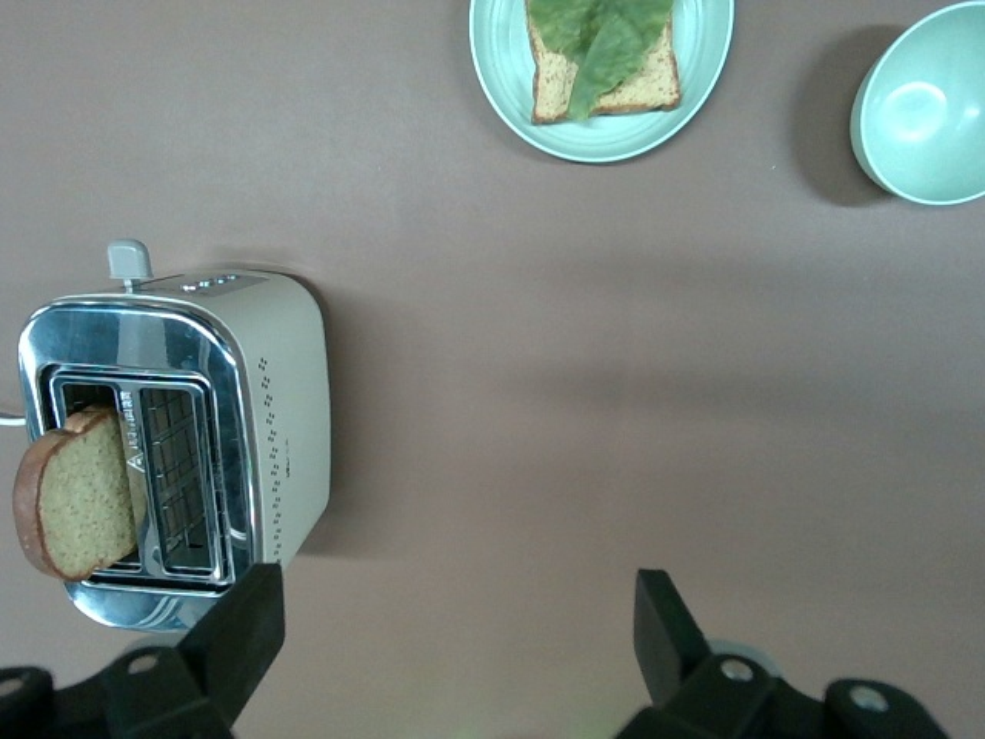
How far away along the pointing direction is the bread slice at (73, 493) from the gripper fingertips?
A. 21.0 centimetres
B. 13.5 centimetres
A
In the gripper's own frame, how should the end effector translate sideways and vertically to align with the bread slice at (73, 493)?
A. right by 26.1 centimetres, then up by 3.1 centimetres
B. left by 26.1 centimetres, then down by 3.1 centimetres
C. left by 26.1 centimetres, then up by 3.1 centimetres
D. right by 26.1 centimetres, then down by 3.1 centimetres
B
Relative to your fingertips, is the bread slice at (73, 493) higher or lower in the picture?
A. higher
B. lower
A
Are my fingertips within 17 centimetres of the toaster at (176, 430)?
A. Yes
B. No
B
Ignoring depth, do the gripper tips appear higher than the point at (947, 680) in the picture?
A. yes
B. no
A
